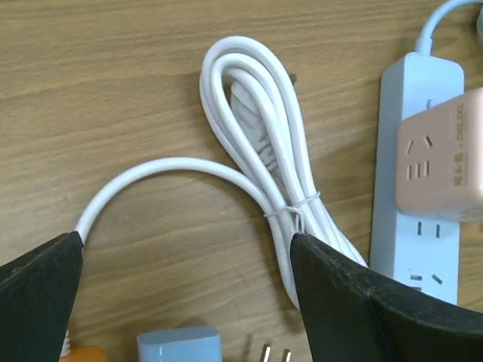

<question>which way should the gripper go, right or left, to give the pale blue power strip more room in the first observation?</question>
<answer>left</answer>
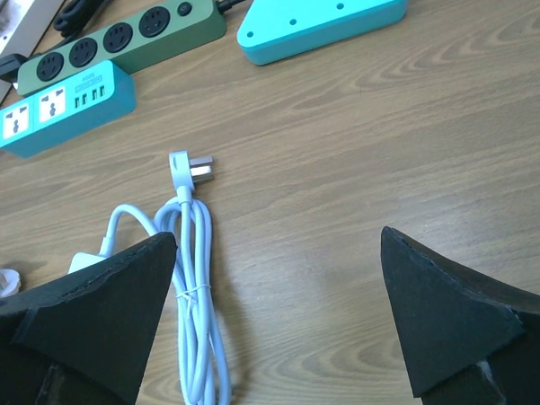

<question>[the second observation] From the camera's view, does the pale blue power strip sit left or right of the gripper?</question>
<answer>left</answer>
